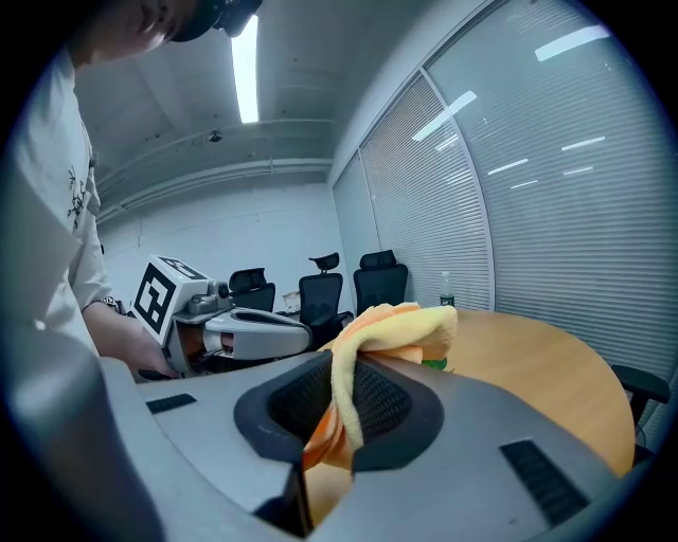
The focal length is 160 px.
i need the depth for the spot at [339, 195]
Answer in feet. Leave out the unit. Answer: 8.3
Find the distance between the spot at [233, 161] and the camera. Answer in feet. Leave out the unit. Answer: 7.3
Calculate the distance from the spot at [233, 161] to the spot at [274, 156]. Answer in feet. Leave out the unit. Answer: 2.5
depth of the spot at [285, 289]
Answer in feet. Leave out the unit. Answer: 8.7
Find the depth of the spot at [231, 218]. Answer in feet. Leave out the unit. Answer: 8.0
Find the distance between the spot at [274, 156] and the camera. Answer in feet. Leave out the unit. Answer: 7.9
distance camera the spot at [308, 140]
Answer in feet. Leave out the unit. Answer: 8.1
